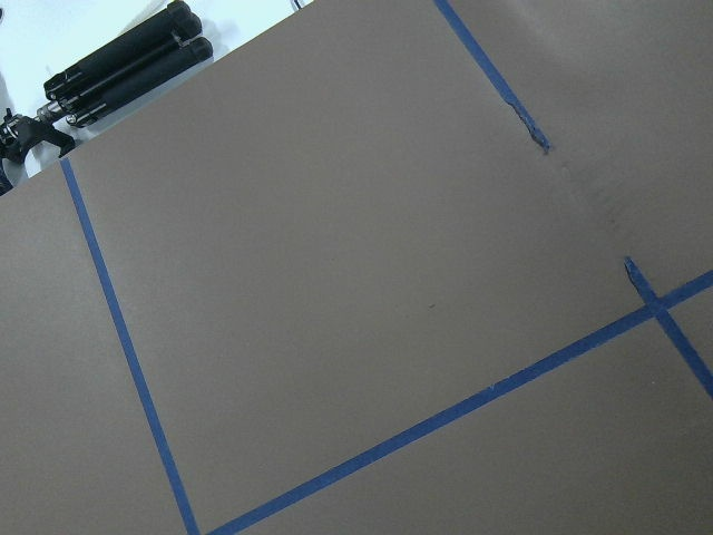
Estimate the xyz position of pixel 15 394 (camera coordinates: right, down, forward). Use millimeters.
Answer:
(-324, 117, 489)

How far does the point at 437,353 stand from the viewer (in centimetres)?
40.9

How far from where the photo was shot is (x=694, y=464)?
0.354 meters

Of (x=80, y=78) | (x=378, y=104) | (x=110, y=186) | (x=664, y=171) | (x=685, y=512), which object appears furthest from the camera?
(x=80, y=78)

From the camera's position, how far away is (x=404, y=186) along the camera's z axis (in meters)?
0.446

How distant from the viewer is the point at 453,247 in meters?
0.425

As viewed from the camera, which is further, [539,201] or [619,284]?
[539,201]

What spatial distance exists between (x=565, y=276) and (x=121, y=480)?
0.407 metres

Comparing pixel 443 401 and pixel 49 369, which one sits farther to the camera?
pixel 49 369

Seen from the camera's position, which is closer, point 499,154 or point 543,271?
point 543,271

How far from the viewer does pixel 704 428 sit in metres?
0.357

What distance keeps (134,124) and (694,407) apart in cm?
54.8

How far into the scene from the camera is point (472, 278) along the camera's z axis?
41.6cm

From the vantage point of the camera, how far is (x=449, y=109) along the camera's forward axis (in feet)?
1.481

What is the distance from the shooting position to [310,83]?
1.604 ft

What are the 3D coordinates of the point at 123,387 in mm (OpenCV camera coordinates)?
(-210, 105, 465)

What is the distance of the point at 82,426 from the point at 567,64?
20.81 inches

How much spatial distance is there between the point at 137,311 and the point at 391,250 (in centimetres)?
24.2

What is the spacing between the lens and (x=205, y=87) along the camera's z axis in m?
0.515

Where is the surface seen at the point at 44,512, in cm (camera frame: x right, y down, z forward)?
(-27.7, 21.4, 45.6)

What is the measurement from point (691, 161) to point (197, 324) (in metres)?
0.425

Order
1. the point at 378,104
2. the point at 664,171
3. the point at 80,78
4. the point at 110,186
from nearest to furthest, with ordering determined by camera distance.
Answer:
the point at 664,171 → the point at 378,104 → the point at 110,186 → the point at 80,78

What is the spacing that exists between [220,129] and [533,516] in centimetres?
42.6
